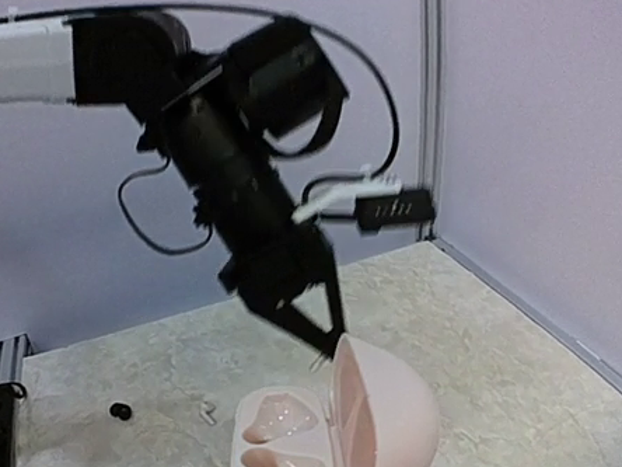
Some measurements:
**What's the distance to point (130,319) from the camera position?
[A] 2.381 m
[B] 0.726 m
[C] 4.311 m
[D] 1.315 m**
[B] 0.726 m

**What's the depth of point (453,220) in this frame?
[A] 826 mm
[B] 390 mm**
[A] 826 mm

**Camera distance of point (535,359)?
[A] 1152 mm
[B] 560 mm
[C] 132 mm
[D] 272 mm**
[B] 560 mm

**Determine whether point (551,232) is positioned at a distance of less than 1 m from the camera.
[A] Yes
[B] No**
[A] Yes

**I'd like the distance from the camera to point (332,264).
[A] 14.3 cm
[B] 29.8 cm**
[B] 29.8 cm

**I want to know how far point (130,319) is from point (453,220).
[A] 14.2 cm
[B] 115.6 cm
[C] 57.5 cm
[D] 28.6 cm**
[C] 57.5 cm

